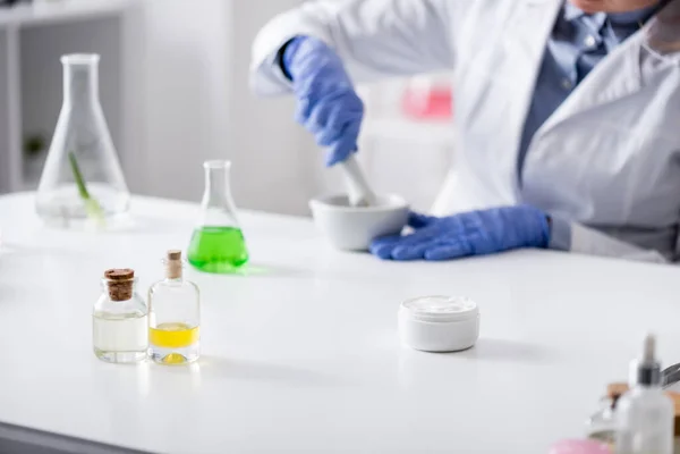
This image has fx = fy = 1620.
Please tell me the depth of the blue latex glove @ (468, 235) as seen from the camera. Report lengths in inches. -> 68.4 inches
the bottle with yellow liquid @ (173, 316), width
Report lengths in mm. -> 44 millimeters
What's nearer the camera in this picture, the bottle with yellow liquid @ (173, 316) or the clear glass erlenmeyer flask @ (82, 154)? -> The bottle with yellow liquid
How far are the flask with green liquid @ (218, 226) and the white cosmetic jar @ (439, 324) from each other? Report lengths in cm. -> 33.7 centimeters
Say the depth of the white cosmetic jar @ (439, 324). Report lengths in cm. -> 141.2 centimeters
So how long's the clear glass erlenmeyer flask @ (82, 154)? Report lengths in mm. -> 183 millimeters
